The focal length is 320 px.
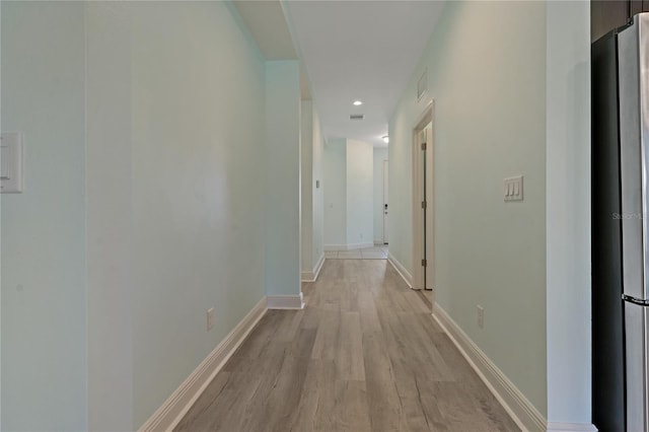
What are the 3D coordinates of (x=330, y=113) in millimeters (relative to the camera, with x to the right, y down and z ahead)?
(97, -1786, 5500)

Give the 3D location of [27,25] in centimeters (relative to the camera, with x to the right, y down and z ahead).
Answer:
(-56, -36, 59)

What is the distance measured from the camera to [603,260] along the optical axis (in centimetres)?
125

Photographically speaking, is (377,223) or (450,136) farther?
(377,223)

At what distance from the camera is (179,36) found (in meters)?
1.52

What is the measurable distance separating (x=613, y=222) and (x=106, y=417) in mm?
1686

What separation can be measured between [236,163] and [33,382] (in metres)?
1.93

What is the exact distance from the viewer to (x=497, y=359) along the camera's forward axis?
1.70 metres

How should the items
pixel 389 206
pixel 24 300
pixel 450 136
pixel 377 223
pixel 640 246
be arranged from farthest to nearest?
pixel 377 223
pixel 389 206
pixel 450 136
pixel 640 246
pixel 24 300

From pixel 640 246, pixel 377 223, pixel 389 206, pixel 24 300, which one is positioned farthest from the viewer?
pixel 377 223

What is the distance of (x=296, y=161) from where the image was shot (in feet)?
10.6

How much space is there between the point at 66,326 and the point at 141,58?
1.05 metres

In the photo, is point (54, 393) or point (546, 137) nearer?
point (54, 393)

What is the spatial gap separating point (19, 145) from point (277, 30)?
8.15 ft

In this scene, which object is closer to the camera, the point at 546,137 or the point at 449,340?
the point at 546,137

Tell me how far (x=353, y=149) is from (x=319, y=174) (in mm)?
2527

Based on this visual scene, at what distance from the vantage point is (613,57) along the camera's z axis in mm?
1197

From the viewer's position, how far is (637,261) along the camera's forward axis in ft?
3.73

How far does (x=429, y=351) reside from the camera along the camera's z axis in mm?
2221

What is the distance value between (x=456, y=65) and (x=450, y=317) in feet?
6.29

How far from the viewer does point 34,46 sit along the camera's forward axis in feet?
1.95

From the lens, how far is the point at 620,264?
3.87 ft

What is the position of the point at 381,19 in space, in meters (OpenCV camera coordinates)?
(0.50, -1.71, 2.76)
